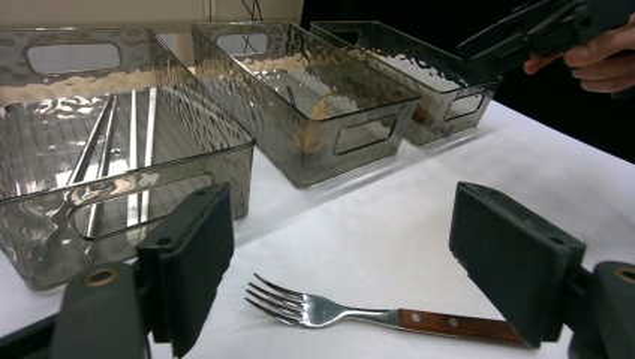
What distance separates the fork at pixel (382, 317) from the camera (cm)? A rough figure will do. 22 centimetres.
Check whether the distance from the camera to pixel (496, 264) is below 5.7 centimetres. Nope.
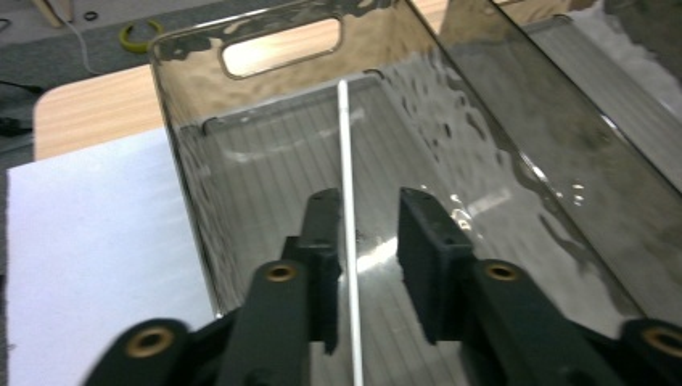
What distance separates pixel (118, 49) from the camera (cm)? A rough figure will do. 123 centimetres.
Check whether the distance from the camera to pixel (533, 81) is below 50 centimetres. Yep.
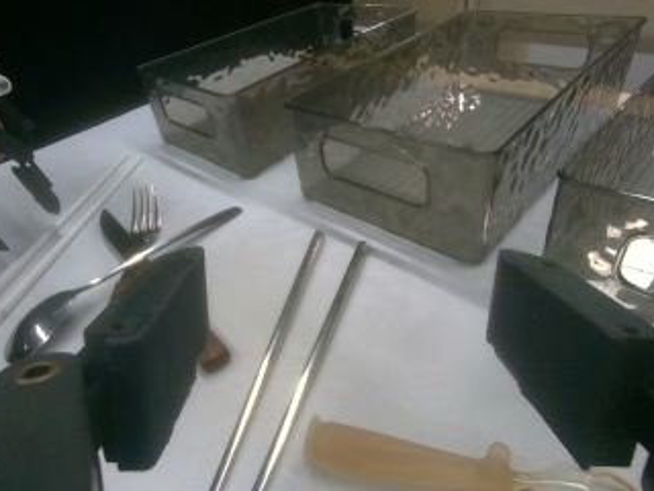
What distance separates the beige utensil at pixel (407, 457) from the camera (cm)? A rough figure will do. 17 centimetres.
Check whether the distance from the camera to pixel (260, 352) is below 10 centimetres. Nope.
